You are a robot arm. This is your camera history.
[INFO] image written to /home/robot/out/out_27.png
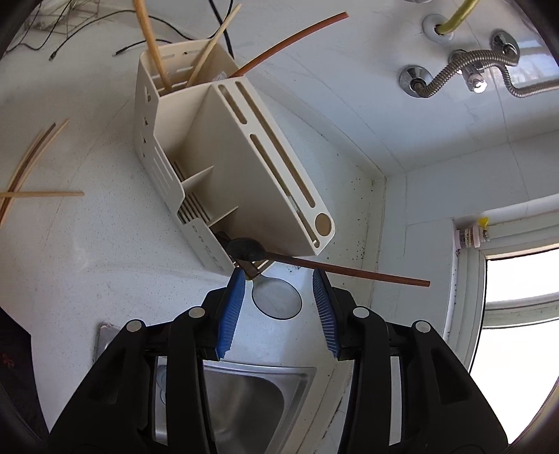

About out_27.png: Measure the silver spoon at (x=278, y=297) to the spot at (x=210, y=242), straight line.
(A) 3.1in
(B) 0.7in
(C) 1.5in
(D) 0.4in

A

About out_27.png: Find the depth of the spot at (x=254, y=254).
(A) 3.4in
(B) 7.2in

B

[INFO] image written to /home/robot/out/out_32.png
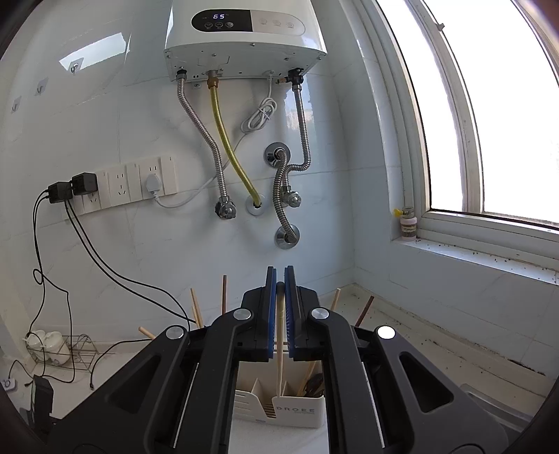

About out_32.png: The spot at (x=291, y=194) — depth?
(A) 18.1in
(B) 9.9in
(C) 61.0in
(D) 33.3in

A

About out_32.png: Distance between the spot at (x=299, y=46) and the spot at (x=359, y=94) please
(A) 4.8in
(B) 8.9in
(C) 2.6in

B

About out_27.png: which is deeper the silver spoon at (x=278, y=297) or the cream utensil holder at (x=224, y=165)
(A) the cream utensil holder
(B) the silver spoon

A

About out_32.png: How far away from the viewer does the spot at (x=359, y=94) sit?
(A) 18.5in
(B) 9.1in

A

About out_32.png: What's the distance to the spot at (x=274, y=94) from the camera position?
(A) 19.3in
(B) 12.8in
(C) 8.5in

A

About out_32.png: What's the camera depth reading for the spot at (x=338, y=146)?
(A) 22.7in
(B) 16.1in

A

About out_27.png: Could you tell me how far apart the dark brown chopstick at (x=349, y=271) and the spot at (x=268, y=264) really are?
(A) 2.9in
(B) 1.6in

A

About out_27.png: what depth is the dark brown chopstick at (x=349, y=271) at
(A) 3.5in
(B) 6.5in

B

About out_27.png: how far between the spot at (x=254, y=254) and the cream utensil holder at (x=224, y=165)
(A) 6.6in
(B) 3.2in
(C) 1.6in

B

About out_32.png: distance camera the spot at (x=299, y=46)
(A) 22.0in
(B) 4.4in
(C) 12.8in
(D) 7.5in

C

